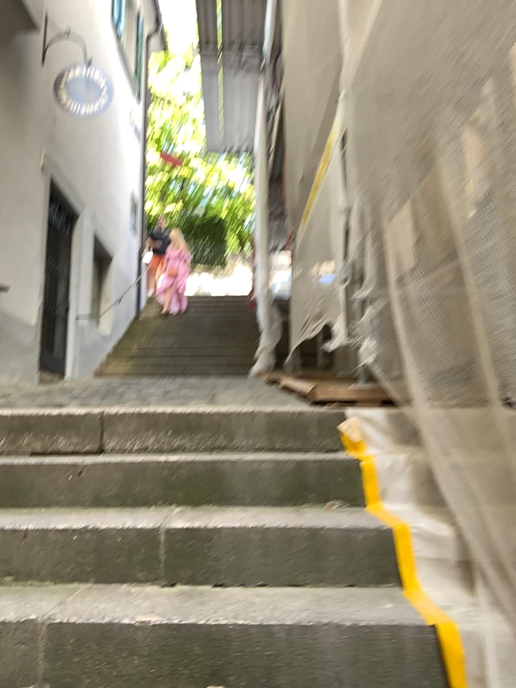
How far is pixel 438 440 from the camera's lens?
65.0 inches

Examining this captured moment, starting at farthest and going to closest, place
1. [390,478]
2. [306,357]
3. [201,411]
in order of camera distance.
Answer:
1. [306,357]
2. [201,411]
3. [390,478]

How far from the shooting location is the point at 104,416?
7.36 feet

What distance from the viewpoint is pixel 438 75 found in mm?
1600

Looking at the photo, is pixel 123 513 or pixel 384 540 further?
pixel 123 513

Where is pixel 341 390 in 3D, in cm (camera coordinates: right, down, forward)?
(36, 21, 252)

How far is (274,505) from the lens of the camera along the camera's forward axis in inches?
74.6

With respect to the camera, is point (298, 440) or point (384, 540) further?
point (298, 440)

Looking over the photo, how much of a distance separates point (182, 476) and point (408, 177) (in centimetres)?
127

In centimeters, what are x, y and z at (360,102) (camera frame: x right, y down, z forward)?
(44, -103, 247)

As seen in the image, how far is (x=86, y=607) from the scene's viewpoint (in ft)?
4.62

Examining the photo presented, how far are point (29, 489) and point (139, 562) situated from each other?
1.93ft

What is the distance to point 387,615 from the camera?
4.48 feet

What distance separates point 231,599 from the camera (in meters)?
1.43

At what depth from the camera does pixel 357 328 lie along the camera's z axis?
260 cm

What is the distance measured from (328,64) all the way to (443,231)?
2.59 meters

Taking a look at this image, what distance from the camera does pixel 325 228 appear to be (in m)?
3.66

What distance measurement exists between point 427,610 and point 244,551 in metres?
0.52

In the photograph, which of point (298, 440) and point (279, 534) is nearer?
point (279, 534)

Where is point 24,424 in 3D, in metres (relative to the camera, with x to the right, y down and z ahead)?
(-0.91, 0.32, 2.22)

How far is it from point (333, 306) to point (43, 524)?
2.03m

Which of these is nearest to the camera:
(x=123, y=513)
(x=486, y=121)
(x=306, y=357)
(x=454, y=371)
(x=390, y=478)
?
(x=486, y=121)

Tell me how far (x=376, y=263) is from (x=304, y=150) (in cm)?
240
